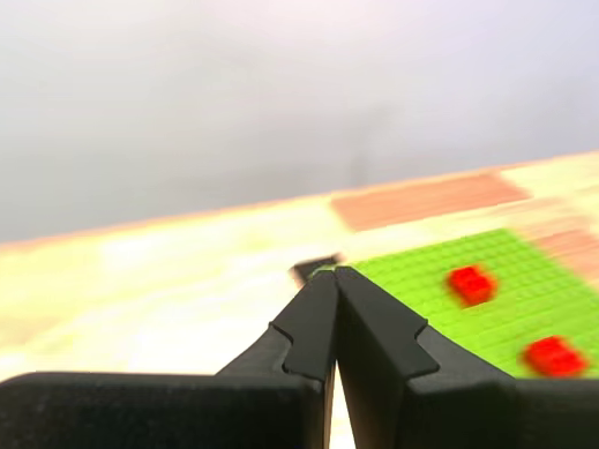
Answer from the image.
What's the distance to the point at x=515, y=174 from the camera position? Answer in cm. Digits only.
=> 67.9
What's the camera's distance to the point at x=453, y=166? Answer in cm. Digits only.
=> 138.9
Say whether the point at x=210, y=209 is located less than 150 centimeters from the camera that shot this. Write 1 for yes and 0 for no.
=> 1
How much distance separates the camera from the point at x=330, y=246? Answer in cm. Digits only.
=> 49.0
